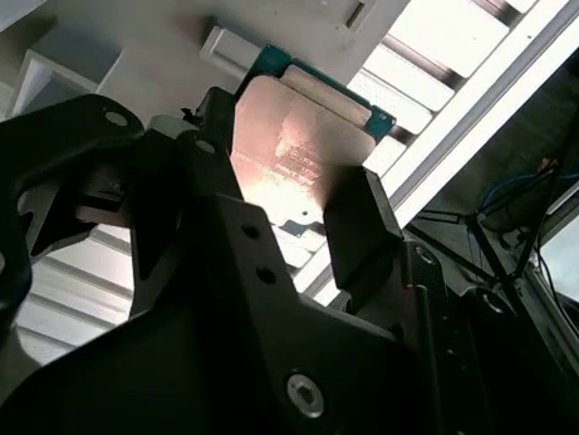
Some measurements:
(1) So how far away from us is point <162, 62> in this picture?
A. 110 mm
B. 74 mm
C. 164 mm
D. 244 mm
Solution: D
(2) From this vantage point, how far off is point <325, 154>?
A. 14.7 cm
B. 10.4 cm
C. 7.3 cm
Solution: A
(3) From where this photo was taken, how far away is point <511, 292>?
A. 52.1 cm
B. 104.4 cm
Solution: B
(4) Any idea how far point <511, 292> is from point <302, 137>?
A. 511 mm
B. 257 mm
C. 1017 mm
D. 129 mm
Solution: C
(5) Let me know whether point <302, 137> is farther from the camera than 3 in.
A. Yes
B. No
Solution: A
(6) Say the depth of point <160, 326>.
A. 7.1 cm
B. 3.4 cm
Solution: A
